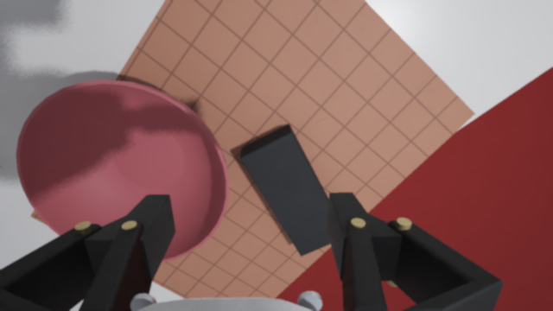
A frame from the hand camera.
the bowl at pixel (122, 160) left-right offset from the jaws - Left 15.7 cm.
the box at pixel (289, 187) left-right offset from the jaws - Right 2.7 cm.
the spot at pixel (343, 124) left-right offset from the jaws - Right 8.6 cm.
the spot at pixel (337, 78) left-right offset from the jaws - Right 7.5 cm.
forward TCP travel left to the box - 18.3 cm.
